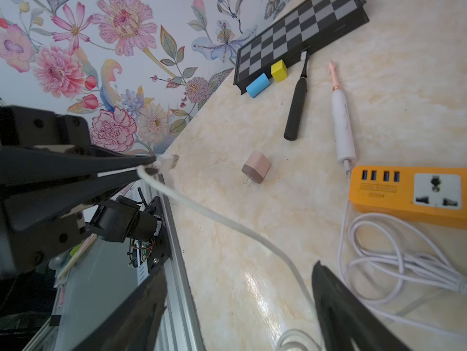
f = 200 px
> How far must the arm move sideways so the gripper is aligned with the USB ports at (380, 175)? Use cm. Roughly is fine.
right 16 centimetres
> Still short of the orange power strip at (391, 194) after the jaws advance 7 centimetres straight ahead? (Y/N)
Y
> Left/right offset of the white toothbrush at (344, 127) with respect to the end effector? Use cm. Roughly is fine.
right 15 centimetres
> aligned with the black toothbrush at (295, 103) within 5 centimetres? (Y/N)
N
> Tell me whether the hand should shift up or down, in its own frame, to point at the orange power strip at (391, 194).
down
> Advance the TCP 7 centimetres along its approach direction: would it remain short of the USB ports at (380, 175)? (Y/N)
Y
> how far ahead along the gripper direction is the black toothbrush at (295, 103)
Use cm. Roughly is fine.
33 centimetres
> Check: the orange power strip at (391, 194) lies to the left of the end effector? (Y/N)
N
